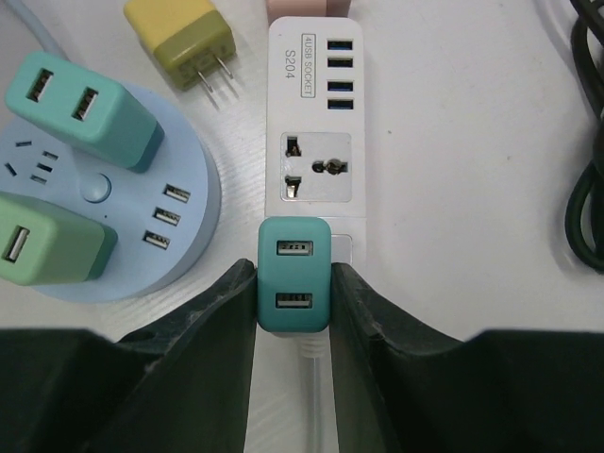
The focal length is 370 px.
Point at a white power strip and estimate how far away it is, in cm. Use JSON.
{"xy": [315, 126], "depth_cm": 17.6}
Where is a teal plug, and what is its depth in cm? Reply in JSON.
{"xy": [294, 244], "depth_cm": 12.8}
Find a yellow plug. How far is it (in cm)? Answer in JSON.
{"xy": [185, 33], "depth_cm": 18.5}
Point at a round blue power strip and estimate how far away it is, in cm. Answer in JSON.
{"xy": [162, 211], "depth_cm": 17.5}
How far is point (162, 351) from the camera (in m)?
0.056
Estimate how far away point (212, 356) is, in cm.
7.5
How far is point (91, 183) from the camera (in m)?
0.172
